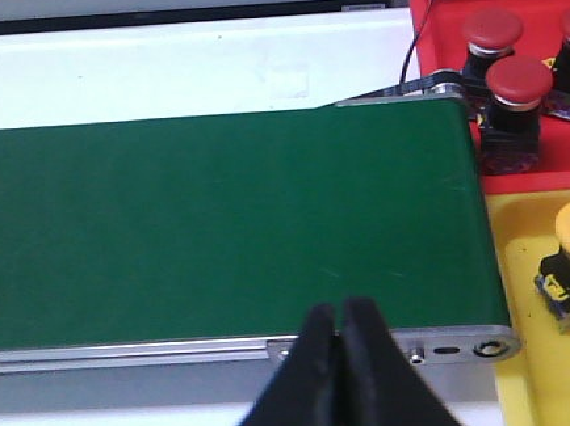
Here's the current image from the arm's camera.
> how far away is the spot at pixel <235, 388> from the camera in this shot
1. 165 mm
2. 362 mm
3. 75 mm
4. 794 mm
2
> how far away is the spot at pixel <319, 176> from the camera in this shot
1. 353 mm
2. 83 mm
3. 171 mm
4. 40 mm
1
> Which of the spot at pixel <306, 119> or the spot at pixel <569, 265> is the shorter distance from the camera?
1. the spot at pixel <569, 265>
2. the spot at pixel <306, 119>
1
